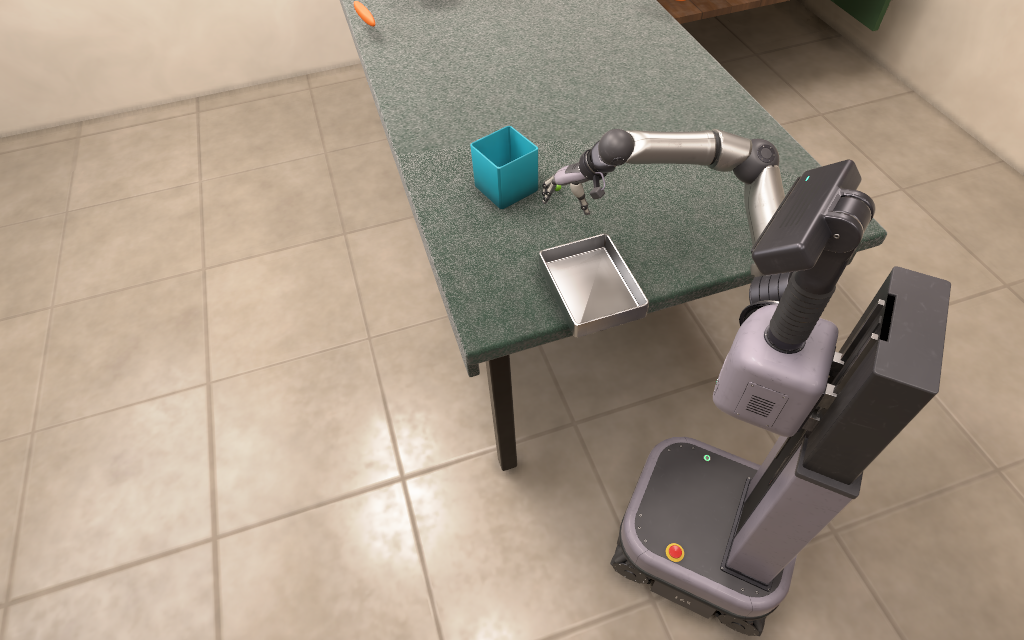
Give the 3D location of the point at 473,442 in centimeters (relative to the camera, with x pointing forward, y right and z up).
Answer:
(213.7, -13.0, -41.3)

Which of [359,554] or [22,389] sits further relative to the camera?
[22,389]

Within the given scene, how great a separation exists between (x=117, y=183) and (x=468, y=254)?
2360 mm

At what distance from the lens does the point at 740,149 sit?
1248 mm

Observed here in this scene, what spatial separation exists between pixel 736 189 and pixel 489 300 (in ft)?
2.45

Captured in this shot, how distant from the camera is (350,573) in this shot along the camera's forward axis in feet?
6.20

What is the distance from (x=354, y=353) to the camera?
7.807 ft

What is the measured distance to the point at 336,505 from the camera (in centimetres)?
202.0

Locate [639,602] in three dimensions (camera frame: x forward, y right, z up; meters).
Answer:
(1.810, 0.364, -0.807)

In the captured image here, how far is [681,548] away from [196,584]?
1415 millimetres

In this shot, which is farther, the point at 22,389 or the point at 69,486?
the point at 22,389

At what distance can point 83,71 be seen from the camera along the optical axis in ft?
10.48

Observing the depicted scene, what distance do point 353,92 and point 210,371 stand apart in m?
1.81

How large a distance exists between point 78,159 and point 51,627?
2316mm

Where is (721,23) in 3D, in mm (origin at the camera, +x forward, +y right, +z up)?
(3735, 1236, 1749)

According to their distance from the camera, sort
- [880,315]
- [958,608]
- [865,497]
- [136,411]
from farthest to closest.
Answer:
[136,411] → [865,497] → [958,608] → [880,315]

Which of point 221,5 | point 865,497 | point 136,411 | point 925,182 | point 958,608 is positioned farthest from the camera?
point 221,5

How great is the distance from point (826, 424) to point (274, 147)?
9.506 ft

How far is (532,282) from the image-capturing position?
1518mm

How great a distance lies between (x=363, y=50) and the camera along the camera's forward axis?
2.19 m

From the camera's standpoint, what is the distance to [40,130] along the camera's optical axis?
333.4 cm

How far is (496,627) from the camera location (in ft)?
5.85

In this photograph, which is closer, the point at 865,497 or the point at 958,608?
the point at 958,608
